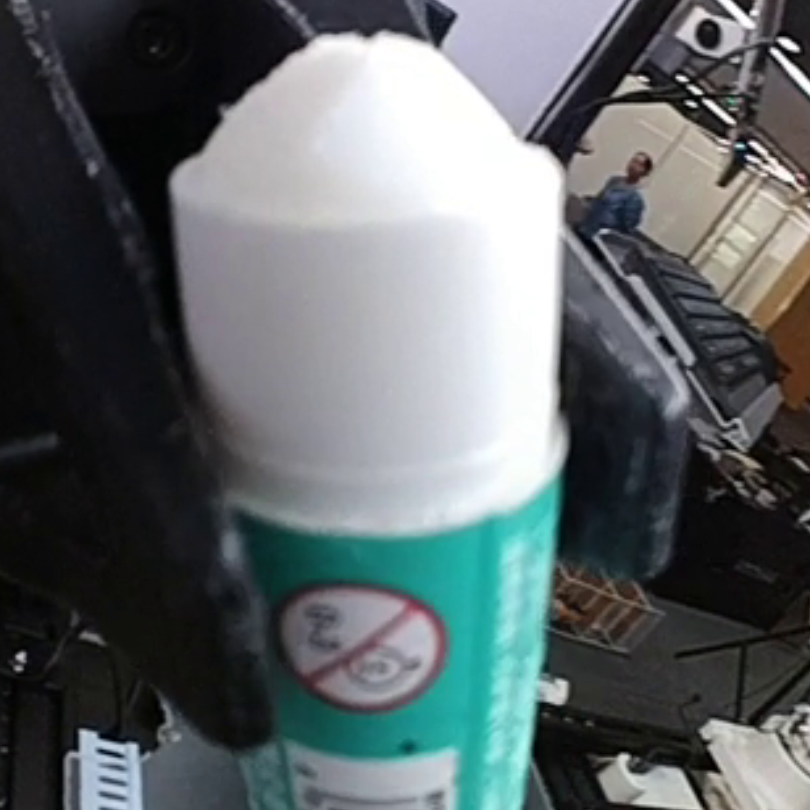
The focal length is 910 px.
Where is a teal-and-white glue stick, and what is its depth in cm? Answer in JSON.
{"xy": [366, 216], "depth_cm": 4.1}
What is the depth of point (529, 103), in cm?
70.7
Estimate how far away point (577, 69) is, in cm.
69.8
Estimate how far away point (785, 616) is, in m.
3.658
